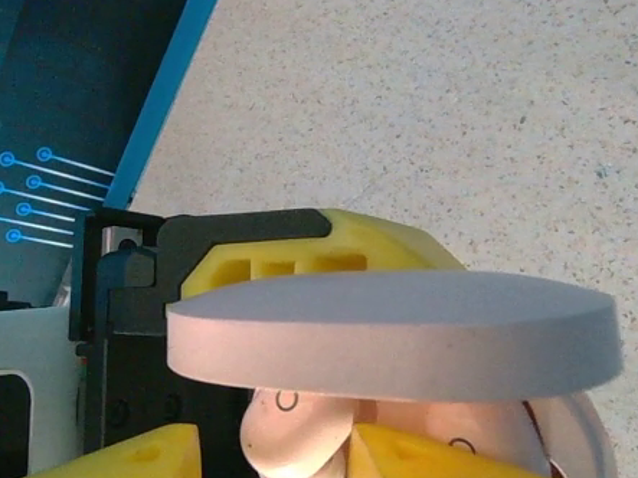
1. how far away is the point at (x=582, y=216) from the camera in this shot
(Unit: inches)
The point at (x=582, y=216) sits about 14.3 in away.
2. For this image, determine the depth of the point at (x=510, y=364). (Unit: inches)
Maybe 2.9 in.
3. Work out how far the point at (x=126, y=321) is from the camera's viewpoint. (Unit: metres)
Maybe 0.138 m.
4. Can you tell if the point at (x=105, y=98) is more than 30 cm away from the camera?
Yes.
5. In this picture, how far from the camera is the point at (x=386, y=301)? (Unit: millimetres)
Roughly 84 mm.
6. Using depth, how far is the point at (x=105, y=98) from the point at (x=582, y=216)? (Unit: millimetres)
Best guess: 550 mm.
